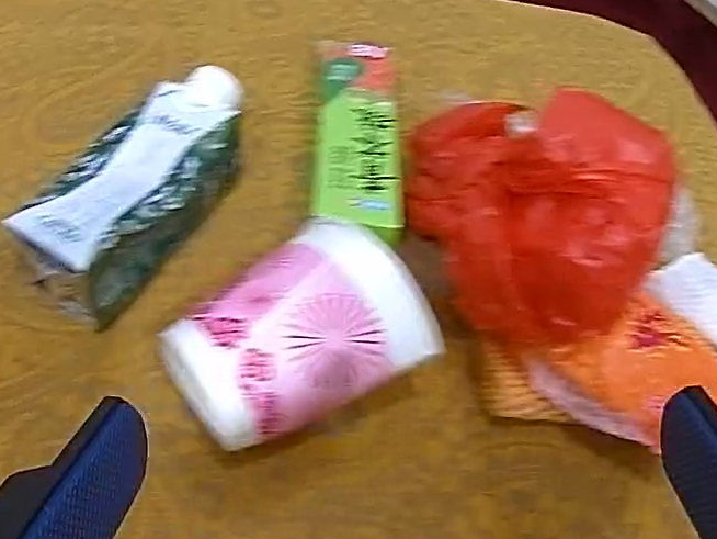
The photo shows the green box at pixel (361, 139), relative to the orange wrapper, on the left.
The red plastic bag at pixel (545, 205) is the target; the vertical direction the pink paper cup needs to travel in the image is up.
Left/right direction to push the pink paper cup to the red plastic bag at pixel (545, 205): right.
Distance to the camera of the green box at pixel (361, 139), compared with the pink paper cup: farther.
The way the red plastic bag at pixel (545, 205) must go, vertically in the frame, to land at the orange wrapper is down.
